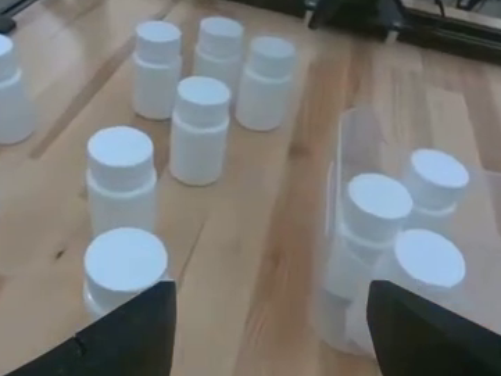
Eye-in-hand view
To be centred horizontally in the shot, must the cap at [437, 176] move to the right or to the left? left
Would the gripper, opening to 2 inches, be too small for the cap at [437, 176]? no
